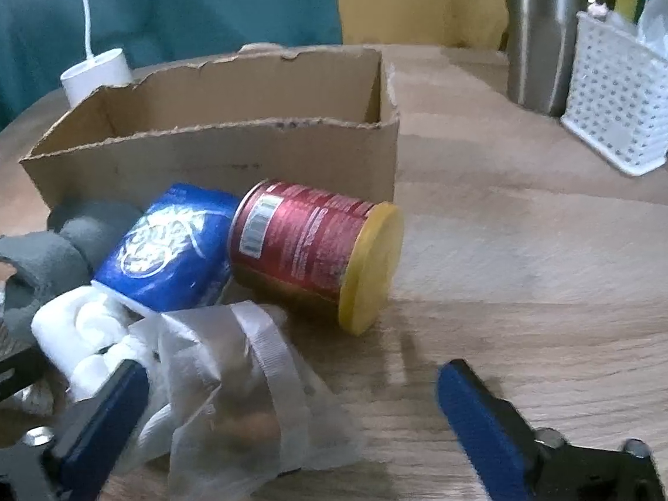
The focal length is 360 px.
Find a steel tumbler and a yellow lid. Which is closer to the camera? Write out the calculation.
Steel tumbler: pixel (543, 32), depth: about 21.0 cm
Yellow lid: pixel (372, 269), depth: about 13.3 cm
Compare the depths: 13.3 < 21.0
Closer: yellow lid
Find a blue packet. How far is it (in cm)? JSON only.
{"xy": [168, 248], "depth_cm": 15.9}
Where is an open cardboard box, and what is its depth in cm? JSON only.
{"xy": [208, 149], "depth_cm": 17.4}
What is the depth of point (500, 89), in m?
0.312
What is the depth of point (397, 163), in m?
0.239
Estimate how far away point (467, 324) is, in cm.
15.3
